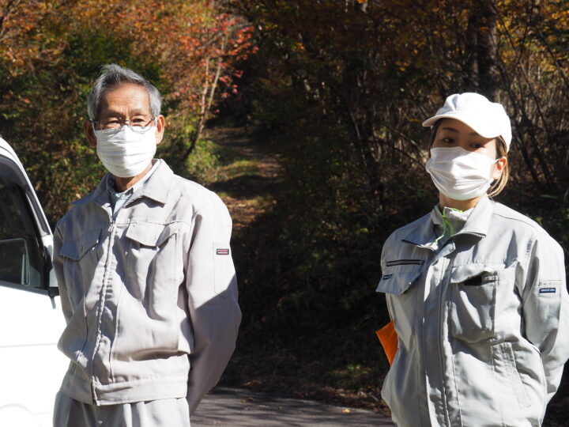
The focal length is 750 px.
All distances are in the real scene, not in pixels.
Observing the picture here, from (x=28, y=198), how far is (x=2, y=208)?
14 cm

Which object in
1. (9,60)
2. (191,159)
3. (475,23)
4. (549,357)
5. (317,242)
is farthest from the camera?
(191,159)

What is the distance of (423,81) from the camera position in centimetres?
875

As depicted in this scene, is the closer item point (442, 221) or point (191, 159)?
point (442, 221)

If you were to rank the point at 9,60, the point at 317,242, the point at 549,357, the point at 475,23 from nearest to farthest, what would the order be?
the point at 549,357, the point at 475,23, the point at 317,242, the point at 9,60

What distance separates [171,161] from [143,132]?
12257 millimetres

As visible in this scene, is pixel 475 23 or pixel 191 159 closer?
pixel 475 23

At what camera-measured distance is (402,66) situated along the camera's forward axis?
862 cm

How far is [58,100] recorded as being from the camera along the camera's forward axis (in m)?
12.7

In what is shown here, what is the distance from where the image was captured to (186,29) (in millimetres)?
15695

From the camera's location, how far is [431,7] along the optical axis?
776cm

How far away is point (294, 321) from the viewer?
9.64 meters

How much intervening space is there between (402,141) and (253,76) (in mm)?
6729

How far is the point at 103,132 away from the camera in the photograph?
2.99 metres

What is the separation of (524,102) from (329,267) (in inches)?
116

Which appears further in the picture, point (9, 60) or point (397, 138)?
point (9, 60)

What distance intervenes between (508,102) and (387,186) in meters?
1.71

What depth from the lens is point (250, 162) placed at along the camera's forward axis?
19.6 m

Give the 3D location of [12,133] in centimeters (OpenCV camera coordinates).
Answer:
(-459, -135, 1266)

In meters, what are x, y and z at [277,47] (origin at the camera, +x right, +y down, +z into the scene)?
(-0.09, -2.14, 9.66)

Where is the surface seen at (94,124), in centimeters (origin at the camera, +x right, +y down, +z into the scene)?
(-76, -36, 301)

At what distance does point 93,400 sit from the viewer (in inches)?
102

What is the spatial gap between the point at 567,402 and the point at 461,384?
4.49 meters
